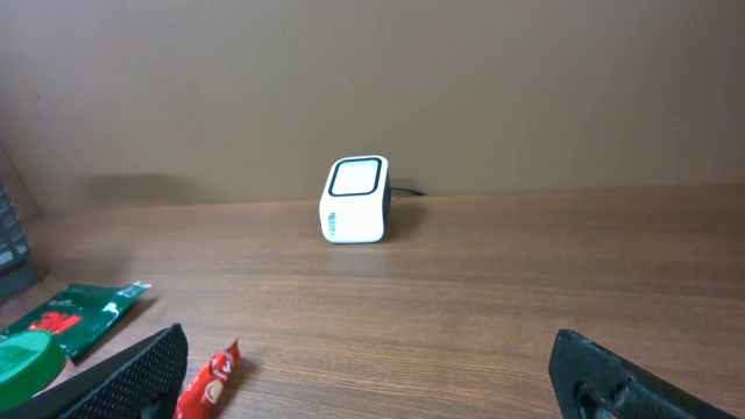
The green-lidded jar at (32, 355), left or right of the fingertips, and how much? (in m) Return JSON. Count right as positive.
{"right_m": -0.254}
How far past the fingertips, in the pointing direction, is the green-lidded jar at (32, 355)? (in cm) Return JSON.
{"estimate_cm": 13.6}
